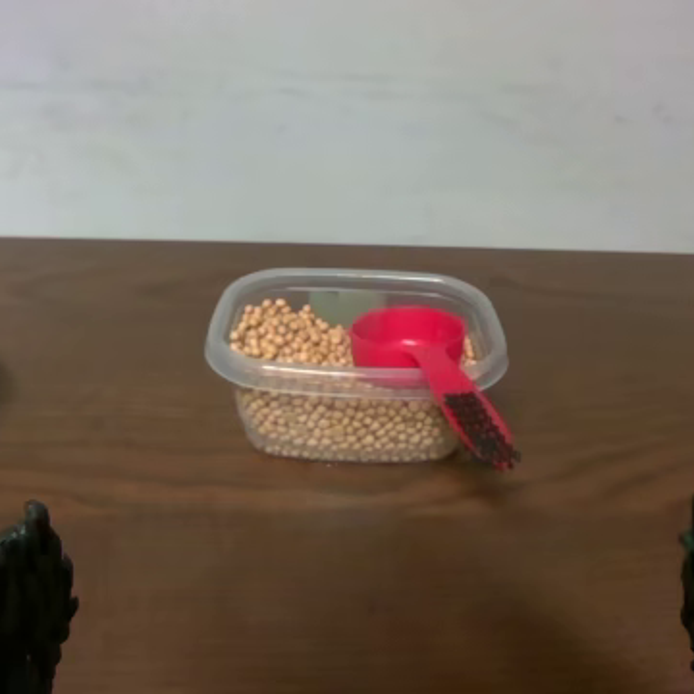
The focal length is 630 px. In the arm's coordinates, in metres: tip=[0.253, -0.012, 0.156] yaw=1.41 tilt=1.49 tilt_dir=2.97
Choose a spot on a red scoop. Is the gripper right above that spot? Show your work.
Red scoop: at (427, 346)
Where the gripper would land: below the image
Error right in the image ≈ 0.037 m
Error up in the image ≈ 0.221 m
Image right, in the arm's axes = (cos(yaw), sin(yaw)) = (cos(1.41), sin(1.41)) = (0.160, 0.987)
Image up, in the arm's axes = (-sin(yaw), cos(yaw)) = (-0.987, 0.160)
Move = error right × image right + error up × image up = 0.037 × (0.160, 0.987) + 0.221 × (-0.987, 0.160) = (-0.212, 0.072) m
Target = tip + move = (0.253, -0.012) + (-0.212, 0.072) = (0.041, 0.060) m
Distance to move = √((-0.212)² + 0.072²) = 0.224 m
Lined up (within 0.02 m)? 0.224 ≥ 0.02, so no
